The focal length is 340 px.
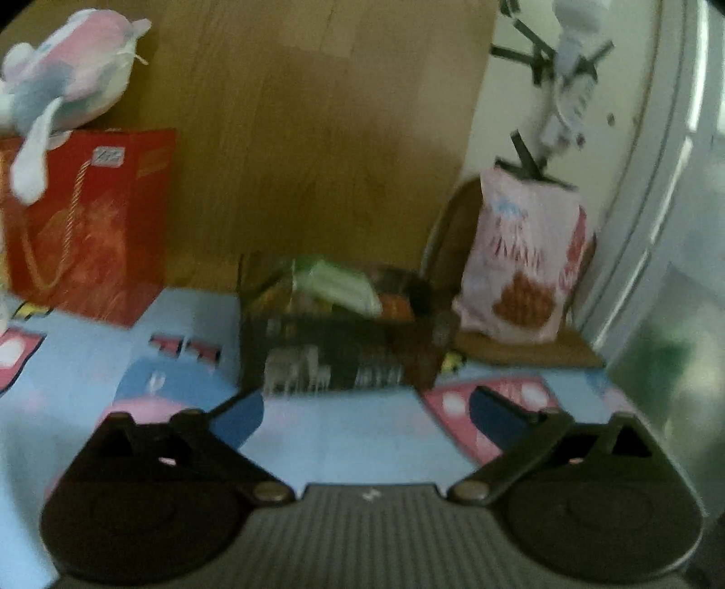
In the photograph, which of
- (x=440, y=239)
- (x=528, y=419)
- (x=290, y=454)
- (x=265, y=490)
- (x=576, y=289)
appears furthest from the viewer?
(x=576, y=289)

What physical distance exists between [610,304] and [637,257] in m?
0.12

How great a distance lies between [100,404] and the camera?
0.20 m

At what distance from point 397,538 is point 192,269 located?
41.9 centimetres

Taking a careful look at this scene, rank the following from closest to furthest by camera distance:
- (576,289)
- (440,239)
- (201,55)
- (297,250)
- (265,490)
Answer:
(265,490) → (201,55) → (297,250) → (440,239) → (576,289)

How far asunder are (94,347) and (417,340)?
31.0 cm

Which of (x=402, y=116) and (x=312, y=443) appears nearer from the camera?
(x=312, y=443)

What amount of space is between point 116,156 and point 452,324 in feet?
1.12

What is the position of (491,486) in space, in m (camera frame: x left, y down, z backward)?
(-0.025, 0.036, -0.061)

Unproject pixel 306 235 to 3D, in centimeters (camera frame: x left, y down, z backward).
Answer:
(8.2, -9.9, -41.7)

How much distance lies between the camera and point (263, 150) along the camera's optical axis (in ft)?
1.12

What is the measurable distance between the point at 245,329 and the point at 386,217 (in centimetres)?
26.2

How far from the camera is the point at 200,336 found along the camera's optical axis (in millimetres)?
310

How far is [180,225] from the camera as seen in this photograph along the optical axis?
1.170 ft

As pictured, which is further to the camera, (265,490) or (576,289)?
(576,289)

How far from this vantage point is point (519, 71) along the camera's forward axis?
0.36m

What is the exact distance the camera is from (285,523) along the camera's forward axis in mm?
51

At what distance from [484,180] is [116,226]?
0.43 meters

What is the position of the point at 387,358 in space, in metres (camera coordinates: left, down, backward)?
(-0.014, 0.039, -0.299)

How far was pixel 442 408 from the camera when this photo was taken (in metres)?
0.32

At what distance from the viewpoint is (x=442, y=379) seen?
0.36 meters

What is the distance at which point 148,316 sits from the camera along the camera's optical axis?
308mm

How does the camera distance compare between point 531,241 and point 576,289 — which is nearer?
point 531,241
